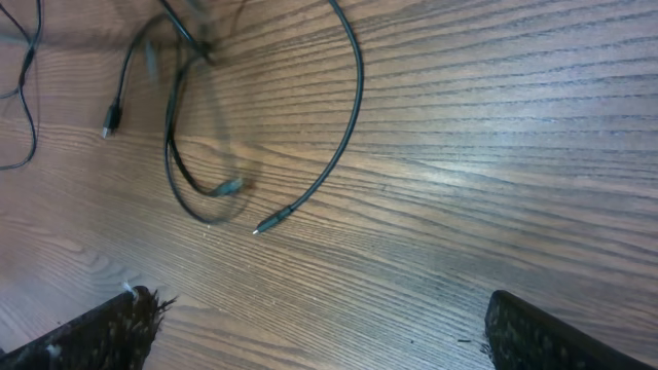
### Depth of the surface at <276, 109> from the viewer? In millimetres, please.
277 millimeters.

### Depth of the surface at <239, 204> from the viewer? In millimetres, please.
302 millimeters.

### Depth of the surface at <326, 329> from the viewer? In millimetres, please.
260 millimeters.

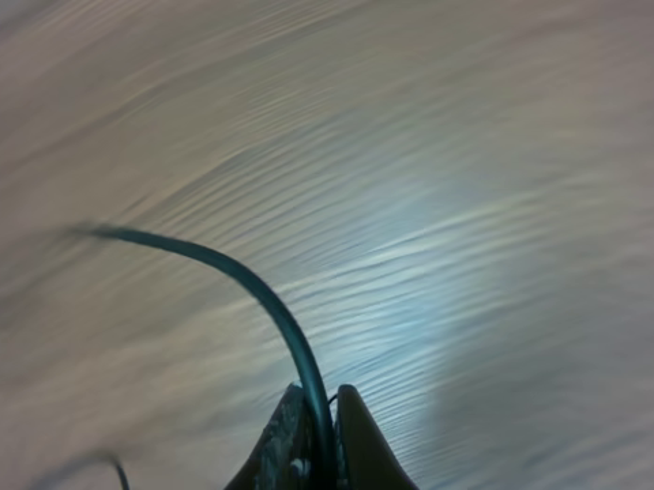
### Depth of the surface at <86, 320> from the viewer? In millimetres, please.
378 millimeters.

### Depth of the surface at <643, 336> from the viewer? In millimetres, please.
282 millimeters.

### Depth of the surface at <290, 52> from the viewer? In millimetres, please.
386 millimeters.

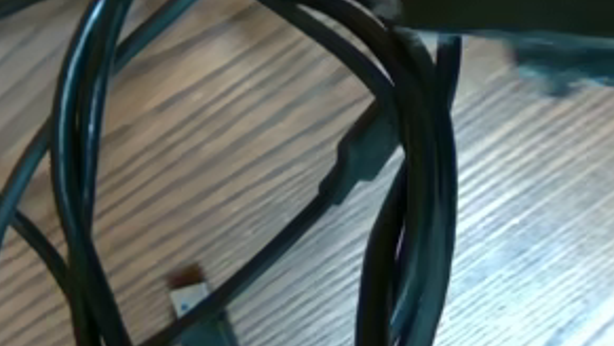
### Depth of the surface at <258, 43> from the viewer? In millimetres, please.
215 millimeters.

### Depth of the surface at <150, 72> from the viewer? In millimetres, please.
214 millimeters.

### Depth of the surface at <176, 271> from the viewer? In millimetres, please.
228 millimeters.

